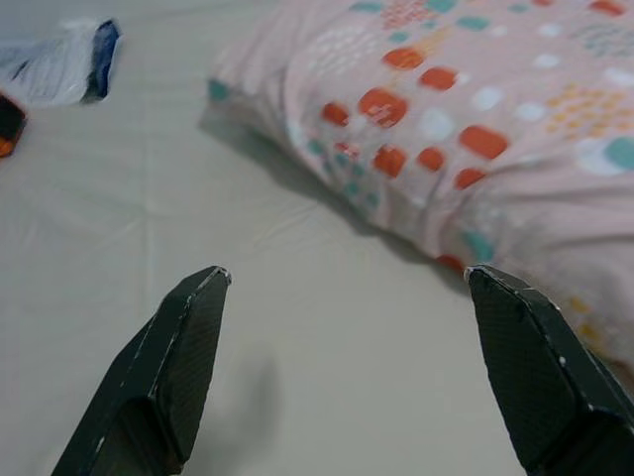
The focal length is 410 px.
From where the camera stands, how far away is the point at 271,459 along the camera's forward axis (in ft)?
1.032

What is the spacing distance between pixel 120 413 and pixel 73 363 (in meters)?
0.386

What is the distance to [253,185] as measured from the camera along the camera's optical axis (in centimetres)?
46.9

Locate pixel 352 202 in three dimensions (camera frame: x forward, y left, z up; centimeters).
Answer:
(39.1, -3.1, 3.3)

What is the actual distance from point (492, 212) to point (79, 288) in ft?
1.352

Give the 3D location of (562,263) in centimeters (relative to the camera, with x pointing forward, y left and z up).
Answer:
(28.2, -17.0, -1.8)

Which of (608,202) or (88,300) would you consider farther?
(88,300)

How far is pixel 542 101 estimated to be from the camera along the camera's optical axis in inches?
11.74

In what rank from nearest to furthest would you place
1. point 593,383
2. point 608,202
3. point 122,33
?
point 593,383, point 608,202, point 122,33

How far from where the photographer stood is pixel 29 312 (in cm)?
41.7

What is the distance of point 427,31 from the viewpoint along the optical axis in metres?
0.361

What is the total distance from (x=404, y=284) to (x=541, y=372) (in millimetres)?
305

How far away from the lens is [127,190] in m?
0.499

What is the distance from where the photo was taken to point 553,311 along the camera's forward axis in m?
0.079

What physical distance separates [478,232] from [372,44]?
0.646 feet

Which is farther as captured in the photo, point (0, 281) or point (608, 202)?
point (0, 281)

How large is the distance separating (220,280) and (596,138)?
0.289 m

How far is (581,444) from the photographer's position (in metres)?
0.066

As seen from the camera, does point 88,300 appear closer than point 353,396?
No

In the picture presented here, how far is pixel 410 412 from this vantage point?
31.7 centimetres

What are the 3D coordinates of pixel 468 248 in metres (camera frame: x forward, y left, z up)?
(0.323, -0.118, -0.009)

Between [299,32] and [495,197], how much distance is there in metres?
0.250

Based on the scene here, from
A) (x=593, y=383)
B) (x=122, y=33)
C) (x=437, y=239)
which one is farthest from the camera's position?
(x=122, y=33)
